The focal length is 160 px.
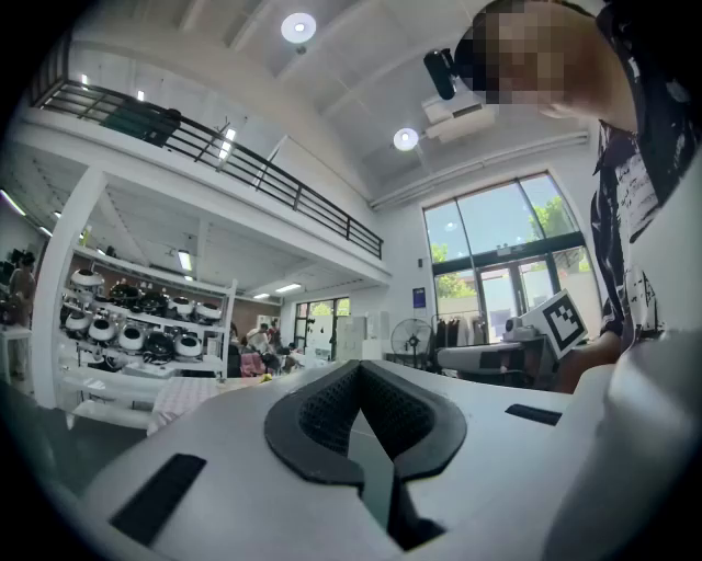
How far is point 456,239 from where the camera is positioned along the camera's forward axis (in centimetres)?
377.4

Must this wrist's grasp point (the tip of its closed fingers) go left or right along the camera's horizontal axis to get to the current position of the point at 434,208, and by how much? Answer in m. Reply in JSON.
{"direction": "right", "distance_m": 2.293}

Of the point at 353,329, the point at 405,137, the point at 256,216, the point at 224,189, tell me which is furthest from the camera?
the point at 353,329

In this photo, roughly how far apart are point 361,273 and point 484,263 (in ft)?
9.33

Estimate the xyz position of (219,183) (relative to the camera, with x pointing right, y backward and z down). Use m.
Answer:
(-1.656, -1.515, -1.185)

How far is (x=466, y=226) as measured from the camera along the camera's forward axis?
12.031 ft

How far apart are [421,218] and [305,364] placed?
20.481 feet

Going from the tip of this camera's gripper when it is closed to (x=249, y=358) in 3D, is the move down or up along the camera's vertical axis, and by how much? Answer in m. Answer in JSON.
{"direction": "down", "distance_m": 1.776}

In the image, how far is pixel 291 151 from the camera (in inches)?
116.81

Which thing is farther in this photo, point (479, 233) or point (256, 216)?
point (479, 233)

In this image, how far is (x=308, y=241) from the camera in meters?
2.60

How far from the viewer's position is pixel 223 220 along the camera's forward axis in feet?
5.54

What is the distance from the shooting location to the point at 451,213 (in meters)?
4.00

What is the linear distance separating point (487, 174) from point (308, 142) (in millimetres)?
4515

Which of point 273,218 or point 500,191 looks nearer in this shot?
point 273,218

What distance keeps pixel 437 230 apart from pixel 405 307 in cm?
226.9

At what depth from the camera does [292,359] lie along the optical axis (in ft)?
16.62

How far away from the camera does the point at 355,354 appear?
409.6cm

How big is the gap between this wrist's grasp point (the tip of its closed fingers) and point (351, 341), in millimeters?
4472

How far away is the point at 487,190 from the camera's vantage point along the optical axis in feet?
11.11

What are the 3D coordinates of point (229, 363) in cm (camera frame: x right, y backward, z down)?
(-213.8, -224.6, 140.9)

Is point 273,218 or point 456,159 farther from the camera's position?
point 456,159

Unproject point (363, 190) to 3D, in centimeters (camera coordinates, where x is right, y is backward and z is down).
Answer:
(22.6, -455.9, -268.6)

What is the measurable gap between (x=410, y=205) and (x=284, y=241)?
4.01 m

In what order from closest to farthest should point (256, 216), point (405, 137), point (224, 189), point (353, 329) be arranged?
point (224, 189)
point (256, 216)
point (405, 137)
point (353, 329)

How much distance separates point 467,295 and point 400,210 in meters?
3.14

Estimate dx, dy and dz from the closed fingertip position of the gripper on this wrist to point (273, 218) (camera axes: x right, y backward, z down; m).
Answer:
(-1.186, -2.046, -0.943)
